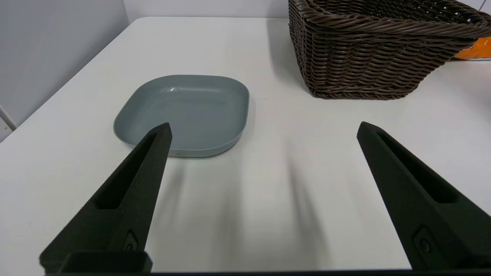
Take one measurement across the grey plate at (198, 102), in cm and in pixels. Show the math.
Actual size ≈ 14.0 cm
Opposite edges: (119, 112), (246, 118)
Size in pixels = sqrt((246 - 119)^2 + (118 - 112)^2) = 127 px
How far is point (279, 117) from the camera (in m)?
0.299
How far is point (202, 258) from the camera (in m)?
0.174
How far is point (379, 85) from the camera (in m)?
0.314
